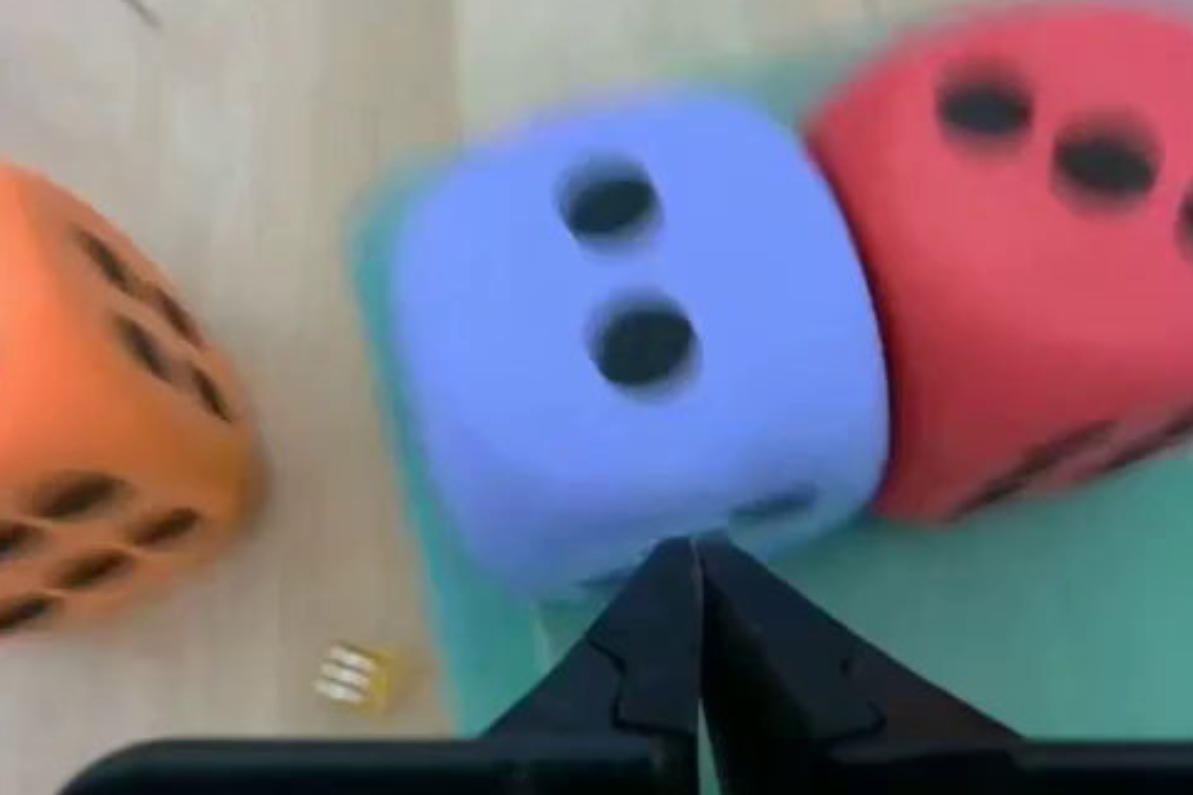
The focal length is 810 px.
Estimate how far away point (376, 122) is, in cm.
24.2
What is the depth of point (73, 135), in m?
0.25
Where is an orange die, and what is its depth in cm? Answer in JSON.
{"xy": [38, 443], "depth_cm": 14.2}
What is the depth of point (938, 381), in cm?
13.0
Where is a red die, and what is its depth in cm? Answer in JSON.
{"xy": [1087, 177], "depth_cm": 12.7}
